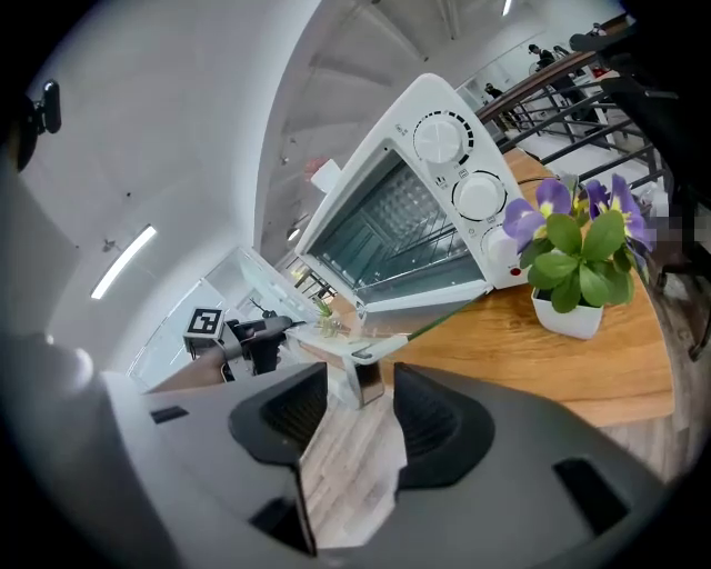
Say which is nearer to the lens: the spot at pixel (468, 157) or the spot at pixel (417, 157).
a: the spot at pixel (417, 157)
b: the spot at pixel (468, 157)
b
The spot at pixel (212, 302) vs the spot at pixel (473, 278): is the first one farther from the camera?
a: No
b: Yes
b
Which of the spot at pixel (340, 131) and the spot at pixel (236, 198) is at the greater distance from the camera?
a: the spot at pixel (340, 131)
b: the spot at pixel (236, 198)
a
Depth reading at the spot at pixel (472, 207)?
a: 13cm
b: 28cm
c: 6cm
a
